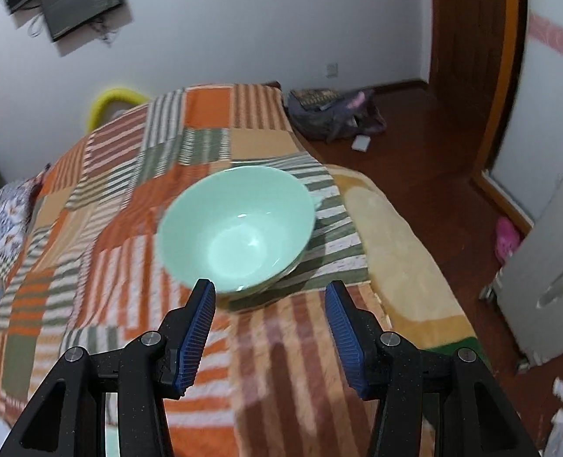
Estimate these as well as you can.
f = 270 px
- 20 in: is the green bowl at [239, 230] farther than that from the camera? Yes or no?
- No.
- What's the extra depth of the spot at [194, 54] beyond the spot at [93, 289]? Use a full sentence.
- The difference in camera distance, the spot at [194, 54] minus the spot at [93, 289], is 33.8 in.
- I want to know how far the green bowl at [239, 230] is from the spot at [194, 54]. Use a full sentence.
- The green bowl at [239, 230] and the spot at [194, 54] sit about 50.2 in from each other.
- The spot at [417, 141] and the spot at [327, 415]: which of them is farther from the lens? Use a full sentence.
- Between the spot at [417, 141] and the spot at [327, 415], the more distant from the lens is the spot at [417, 141].
